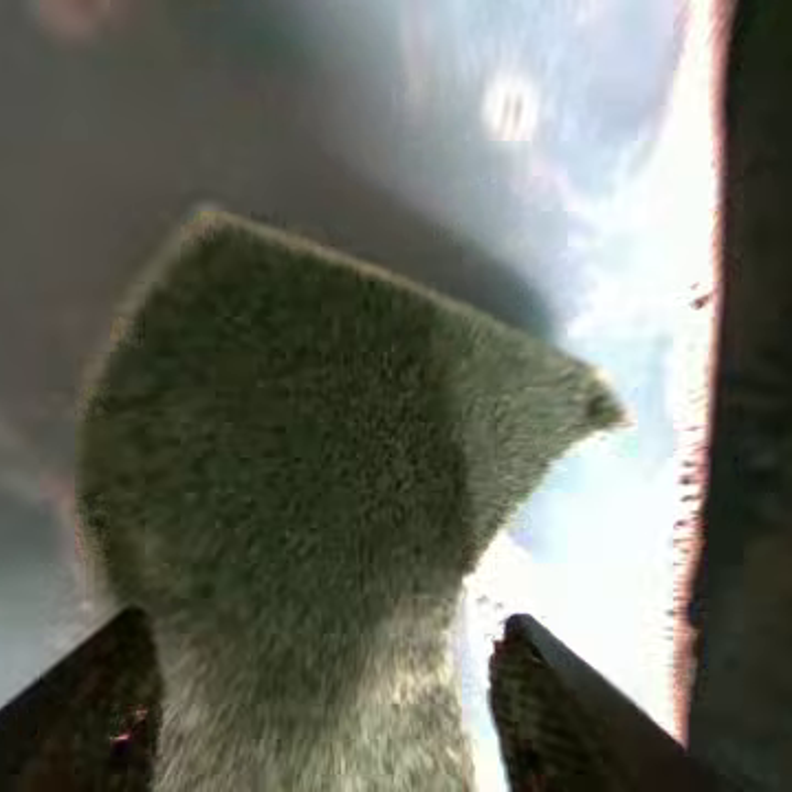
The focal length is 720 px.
Determine the lateral and vertical displacement of the end effector required to align it with the green sponge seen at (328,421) in the end effector's frame. Answer in millimetres. Answer in a sentence.
For the TCP to aim directly at the green sponge, the required in-plane correction is 1 millimeter right and 16 millimeters up.
I want to know how far the green sponge is from the camera. Answer in millimetres. Answer in a sentence.
Seen from the camera, the green sponge lies at a depth of 121 millimeters.
